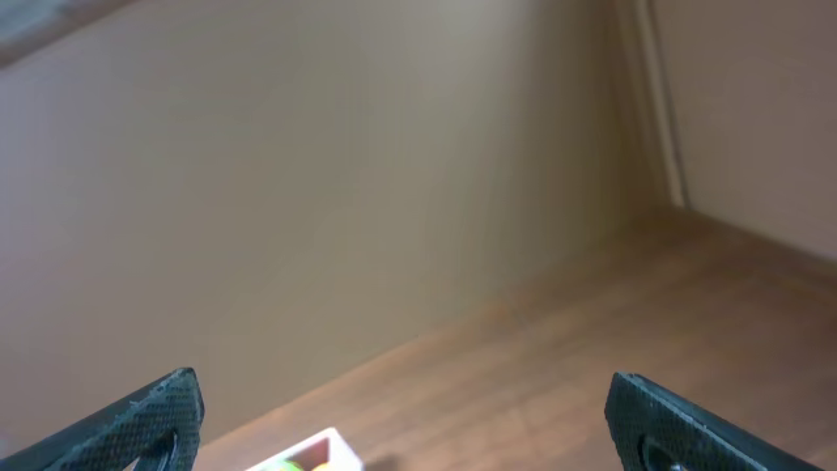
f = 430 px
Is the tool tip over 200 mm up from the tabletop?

Yes

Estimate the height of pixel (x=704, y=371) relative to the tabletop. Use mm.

It's 0 mm up.

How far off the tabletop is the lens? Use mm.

It's 499 mm up.

